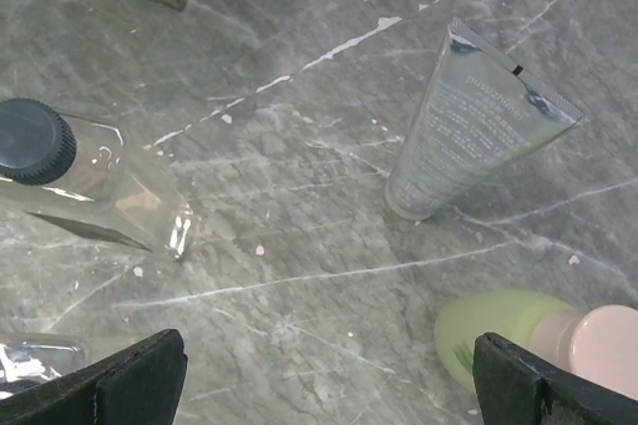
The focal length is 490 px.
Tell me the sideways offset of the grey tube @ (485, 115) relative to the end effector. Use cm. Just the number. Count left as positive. -7.4
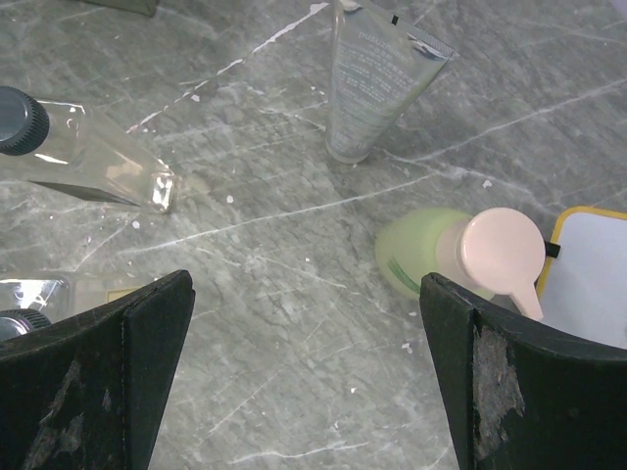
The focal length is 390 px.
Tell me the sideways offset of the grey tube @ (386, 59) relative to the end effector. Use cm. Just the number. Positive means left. -4.3
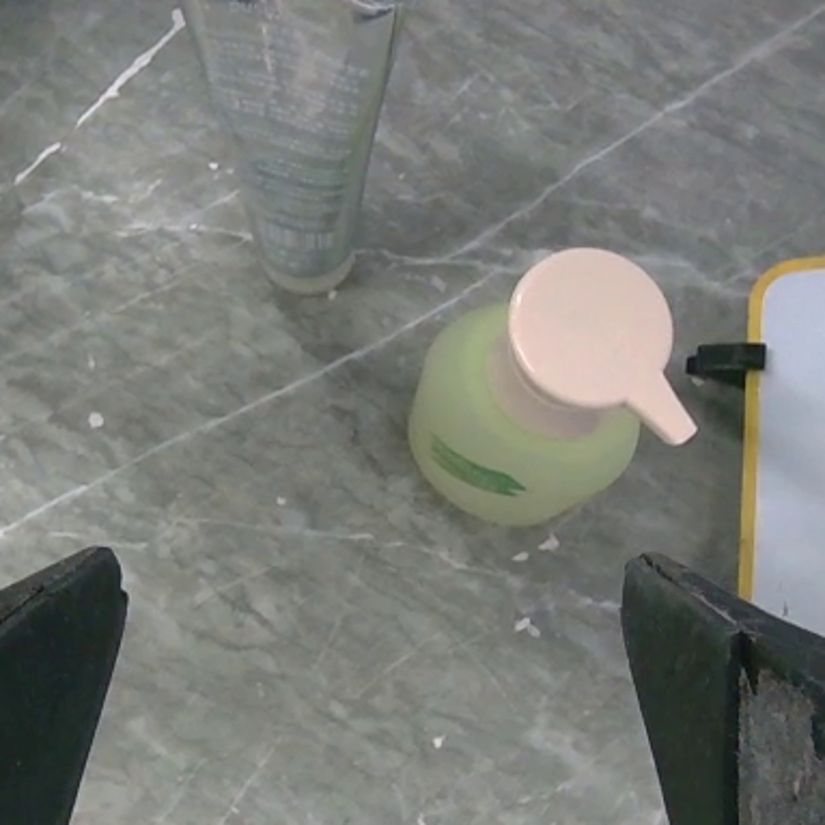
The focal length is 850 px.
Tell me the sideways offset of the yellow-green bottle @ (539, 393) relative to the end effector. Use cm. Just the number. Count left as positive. -4.1
